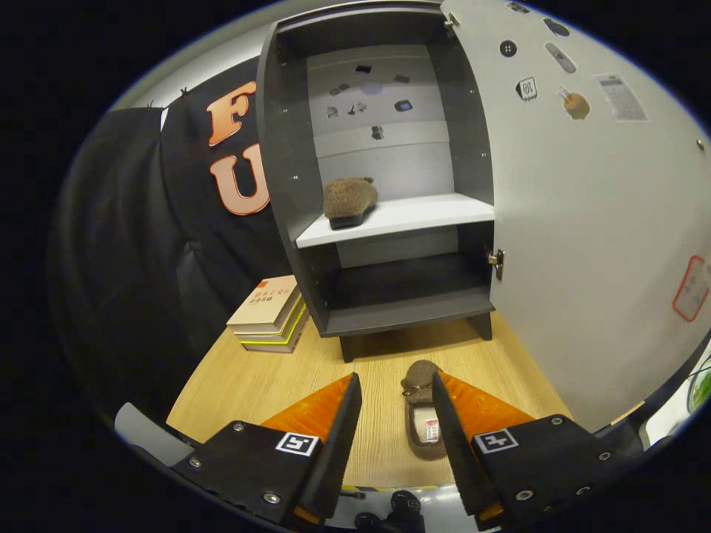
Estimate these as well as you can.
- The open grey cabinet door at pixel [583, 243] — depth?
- 14.9 centimetres
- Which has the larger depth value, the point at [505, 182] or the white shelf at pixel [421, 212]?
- The white shelf at pixel [421, 212]
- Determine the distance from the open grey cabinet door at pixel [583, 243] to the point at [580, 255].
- 1.4 centimetres
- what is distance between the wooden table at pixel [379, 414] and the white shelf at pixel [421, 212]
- 40.4 centimetres
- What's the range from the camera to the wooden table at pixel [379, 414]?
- 34.2 centimetres
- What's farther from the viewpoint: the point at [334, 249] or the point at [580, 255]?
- The point at [334, 249]
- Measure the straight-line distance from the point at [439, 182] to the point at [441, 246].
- 19.3 centimetres
